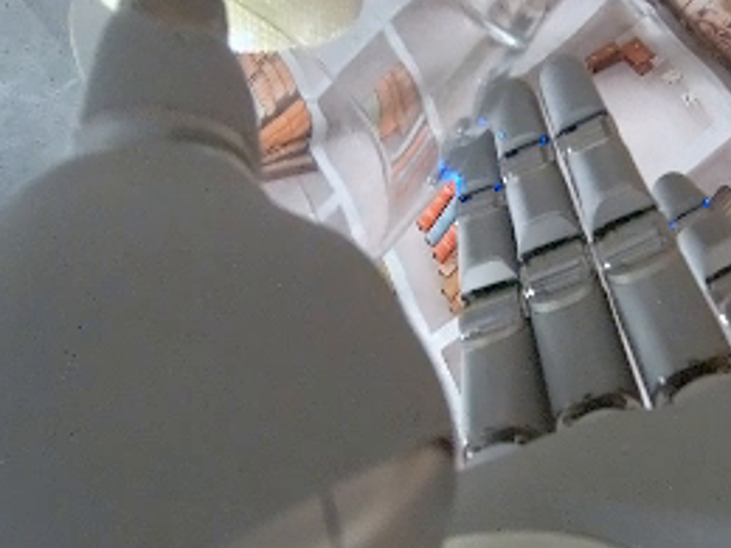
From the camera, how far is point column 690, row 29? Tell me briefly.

The depth is 51.7 cm.

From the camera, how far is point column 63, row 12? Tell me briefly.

The depth is 105.4 cm.

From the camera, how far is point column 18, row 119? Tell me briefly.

The depth is 121.6 cm.

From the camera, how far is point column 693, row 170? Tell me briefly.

The depth is 50.1 cm.

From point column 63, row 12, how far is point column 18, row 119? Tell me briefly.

23.8 cm or so.

